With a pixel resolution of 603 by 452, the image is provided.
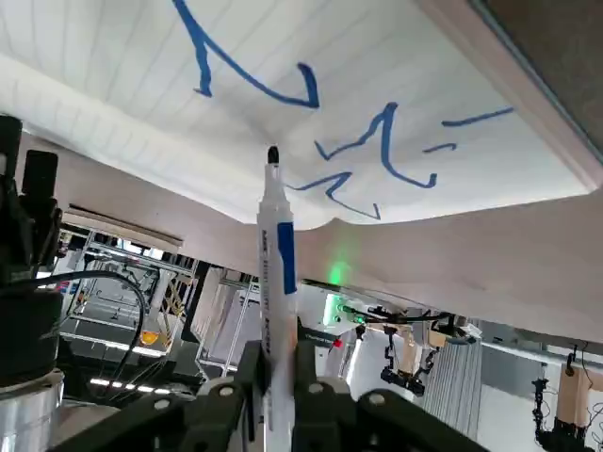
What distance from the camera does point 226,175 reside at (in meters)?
0.218

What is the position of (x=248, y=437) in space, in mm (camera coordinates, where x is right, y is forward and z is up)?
(-17, 117, -68)

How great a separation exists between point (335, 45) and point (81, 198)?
597 millimetres

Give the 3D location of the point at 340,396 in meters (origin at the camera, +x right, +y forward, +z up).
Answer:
(0.011, 0.106, -0.049)

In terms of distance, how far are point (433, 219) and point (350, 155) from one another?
0.099m

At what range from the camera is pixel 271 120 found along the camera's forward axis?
14.0cm

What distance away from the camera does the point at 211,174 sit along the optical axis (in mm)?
223

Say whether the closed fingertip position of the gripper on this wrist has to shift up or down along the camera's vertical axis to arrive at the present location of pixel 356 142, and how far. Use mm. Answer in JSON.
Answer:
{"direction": "up", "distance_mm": 87}

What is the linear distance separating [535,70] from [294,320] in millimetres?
108

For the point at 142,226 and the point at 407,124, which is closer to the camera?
the point at 407,124

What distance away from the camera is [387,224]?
26.3 centimetres

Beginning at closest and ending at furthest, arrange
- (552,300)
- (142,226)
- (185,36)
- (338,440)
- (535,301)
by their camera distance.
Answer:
(338,440) → (185,36) → (552,300) → (535,301) → (142,226)

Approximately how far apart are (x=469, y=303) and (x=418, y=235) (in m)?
0.330

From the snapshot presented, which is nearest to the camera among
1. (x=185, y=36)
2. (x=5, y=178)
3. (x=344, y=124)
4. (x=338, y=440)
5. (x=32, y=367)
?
(x=338, y=440)

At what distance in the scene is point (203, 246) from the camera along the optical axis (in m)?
0.778

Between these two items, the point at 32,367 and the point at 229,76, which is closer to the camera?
the point at 229,76

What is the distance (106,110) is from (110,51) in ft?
0.179

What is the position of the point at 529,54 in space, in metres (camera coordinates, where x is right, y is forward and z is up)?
(0.054, 0.086, 0.041)

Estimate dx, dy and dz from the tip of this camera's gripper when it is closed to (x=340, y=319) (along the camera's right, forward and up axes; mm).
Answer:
(101, 731, -169)

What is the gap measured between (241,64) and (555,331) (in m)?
0.639

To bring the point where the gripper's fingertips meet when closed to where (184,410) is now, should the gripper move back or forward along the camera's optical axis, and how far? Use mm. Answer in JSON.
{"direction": "back", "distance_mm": 50}

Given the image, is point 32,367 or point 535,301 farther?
point 535,301

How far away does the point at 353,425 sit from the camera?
0.099 meters

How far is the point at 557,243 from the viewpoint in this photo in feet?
0.672

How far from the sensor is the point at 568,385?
181.1cm

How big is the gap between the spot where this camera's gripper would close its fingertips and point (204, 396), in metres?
0.054

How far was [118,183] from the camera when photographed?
15.49 inches
